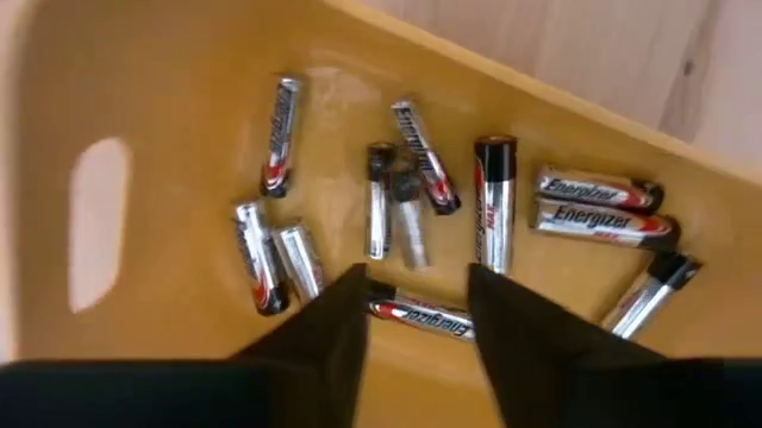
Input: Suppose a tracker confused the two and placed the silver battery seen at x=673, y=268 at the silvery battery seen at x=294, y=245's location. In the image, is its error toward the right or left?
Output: left
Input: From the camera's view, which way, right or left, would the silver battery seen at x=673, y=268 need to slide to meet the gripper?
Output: left
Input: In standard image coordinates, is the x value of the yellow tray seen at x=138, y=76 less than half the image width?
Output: yes
